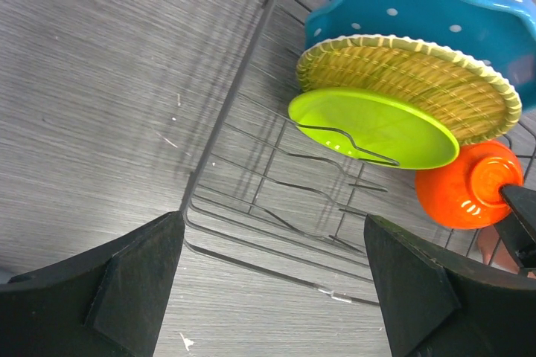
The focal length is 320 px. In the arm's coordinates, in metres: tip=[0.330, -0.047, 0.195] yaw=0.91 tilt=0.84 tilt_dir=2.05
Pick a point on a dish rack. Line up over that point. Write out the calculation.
Dish rack: at (279, 200)
Where the gripper would land: (195, 177)
Offset right in the image: about 0.090 m
Offset up in the image: about -0.029 m
Image right, in the arm's axes = (cos(yaw), sin(yaw)) = (cos(0.91), sin(0.91)) = (0.614, 0.790)
Image up, in the arm's axes = (-sin(yaw), cos(yaw)) = (-0.790, 0.614)
Move = offset right * image right + offset up * image up = 0.090 * (0.614, 0.790) + (-0.029) * (-0.790, 0.614) = (0.078, 0.053) m
Goal = tip + move = (0.330, -0.047) + (0.078, 0.053) = (0.408, 0.006) m
Distance to move = sqrt(0.078^2 + 0.053^2) = 0.094 m
Already lined up (within 0.02 m)? 0.094 >= 0.02, so no
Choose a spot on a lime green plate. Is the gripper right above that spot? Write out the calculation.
Lime green plate: at (393, 130)
Where the gripper would land: (195, 177)
Offset right in the image: about 0.145 m
Offset up in the image: about 0.045 m
Image right, in the arm's axes = (cos(yaw), sin(yaw)) = (cos(0.91), sin(0.91)) = (0.614, 0.790)
Image up, in the arm's axes = (-sin(yaw), cos(yaw)) = (-0.790, 0.614)
Move = offset right * image right + offset up * image up = 0.145 * (0.614, 0.790) + 0.045 * (-0.790, 0.614) = (0.053, 0.142) m
Goal = tip + move = (0.330, -0.047) + (0.053, 0.142) = (0.383, 0.095) m
Distance to move = sqrt(0.053^2 + 0.142^2) = 0.152 m
Lined up (within 0.02 m)? 0.152 >= 0.02, so no
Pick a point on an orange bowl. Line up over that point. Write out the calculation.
Orange bowl: at (463, 204)
Where the gripper would land: (195, 177)
Offset right in the image: about 0.252 m
Offset up in the image: about -0.029 m
Image right, in the arm's axes = (cos(yaw), sin(yaw)) = (cos(0.91), sin(0.91)) = (0.614, 0.790)
Image up, in the arm's axes = (-sin(yaw), cos(yaw)) = (-0.790, 0.614)
Move = offset right * image right + offset up * image up = 0.252 * (0.614, 0.790) + (-0.029) * (-0.790, 0.614) = (0.178, 0.181) m
Goal = tip + move = (0.330, -0.047) + (0.178, 0.181) = (0.508, 0.134) m
Distance to move = sqrt(0.178^2 + 0.181^2) = 0.254 m
Already lined up (within 0.02 m)? 0.254 >= 0.02, so no
